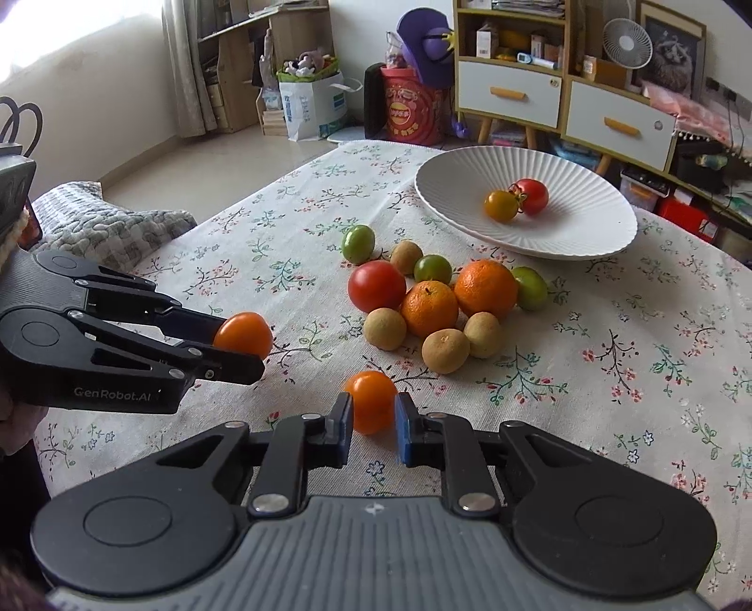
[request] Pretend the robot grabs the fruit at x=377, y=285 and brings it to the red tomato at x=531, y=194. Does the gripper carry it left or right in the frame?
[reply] Right.
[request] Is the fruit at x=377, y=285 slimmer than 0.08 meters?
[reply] Yes.
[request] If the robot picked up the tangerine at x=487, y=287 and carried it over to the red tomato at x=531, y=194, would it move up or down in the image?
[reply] Up.
